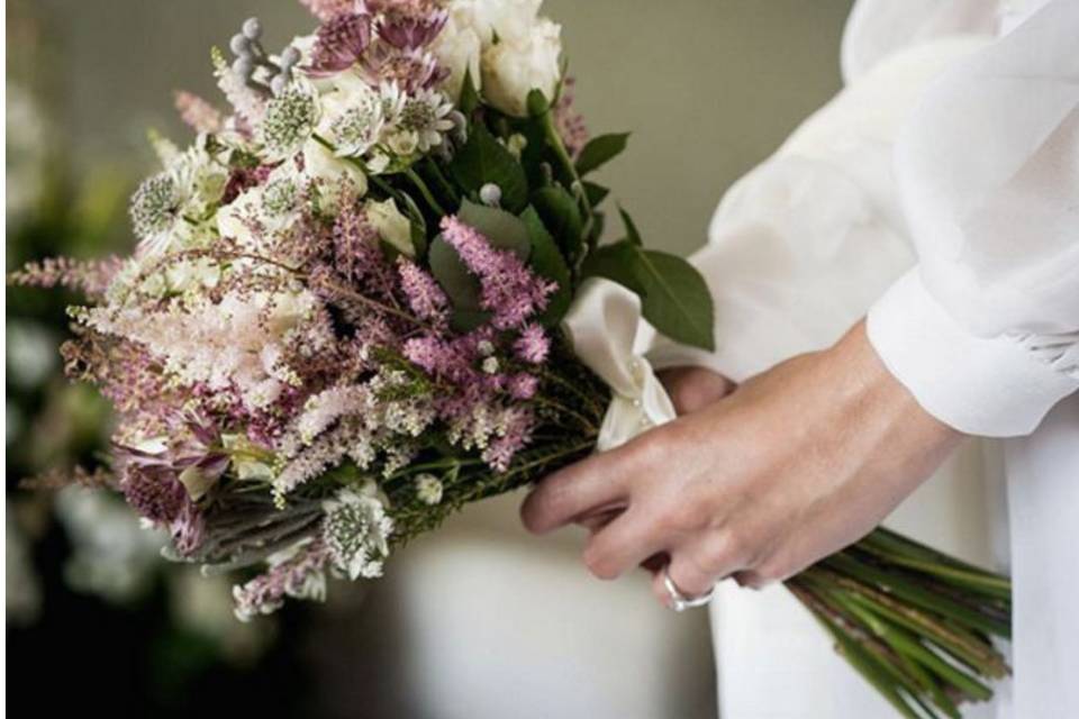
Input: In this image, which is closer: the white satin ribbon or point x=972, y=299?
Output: Point x=972, y=299
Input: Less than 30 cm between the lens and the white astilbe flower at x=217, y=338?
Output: No
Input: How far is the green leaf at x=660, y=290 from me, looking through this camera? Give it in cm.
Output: 71.7 cm
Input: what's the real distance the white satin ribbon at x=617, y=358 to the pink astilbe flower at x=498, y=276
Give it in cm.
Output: 10.2 cm
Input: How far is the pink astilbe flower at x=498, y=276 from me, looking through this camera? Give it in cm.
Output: 62.8 cm
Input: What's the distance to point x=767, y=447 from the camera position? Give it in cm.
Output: 67.9 cm
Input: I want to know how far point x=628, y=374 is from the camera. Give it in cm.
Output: 71.8 cm
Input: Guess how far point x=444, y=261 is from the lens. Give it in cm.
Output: 63.3 cm
